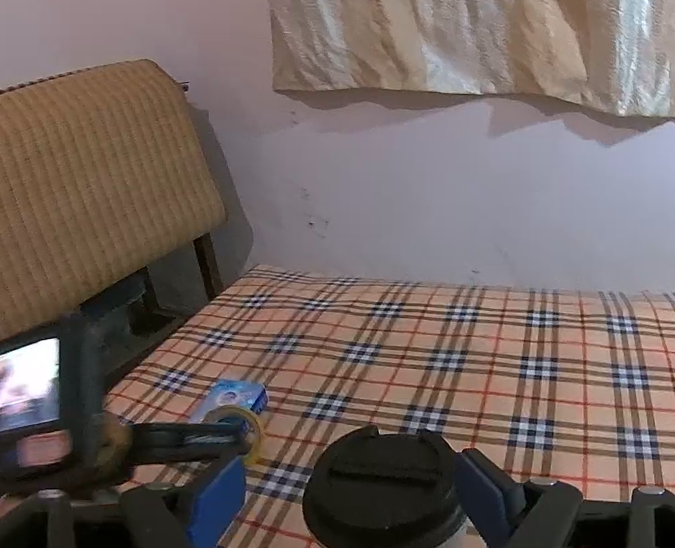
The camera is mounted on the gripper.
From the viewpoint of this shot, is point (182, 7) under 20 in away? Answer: no
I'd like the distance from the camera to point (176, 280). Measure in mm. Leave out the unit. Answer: 1435
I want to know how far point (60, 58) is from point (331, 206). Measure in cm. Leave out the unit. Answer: 101.9
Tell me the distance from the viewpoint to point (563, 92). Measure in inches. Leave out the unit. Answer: 32.2
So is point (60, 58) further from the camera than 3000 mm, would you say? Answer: no
